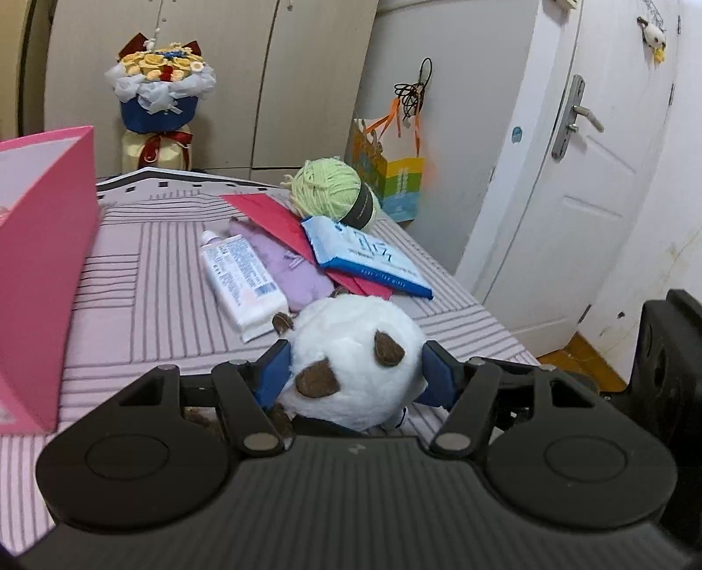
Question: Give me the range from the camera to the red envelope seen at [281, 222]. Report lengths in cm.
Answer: 30.0 cm

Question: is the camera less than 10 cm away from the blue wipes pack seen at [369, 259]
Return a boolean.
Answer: false

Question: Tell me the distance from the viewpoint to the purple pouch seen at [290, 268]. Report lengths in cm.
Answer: 26.1 cm

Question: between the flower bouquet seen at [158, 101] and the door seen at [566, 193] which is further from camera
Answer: the door

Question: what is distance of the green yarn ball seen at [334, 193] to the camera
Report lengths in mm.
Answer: 316 mm

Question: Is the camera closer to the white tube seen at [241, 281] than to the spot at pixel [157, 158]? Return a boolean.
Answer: true

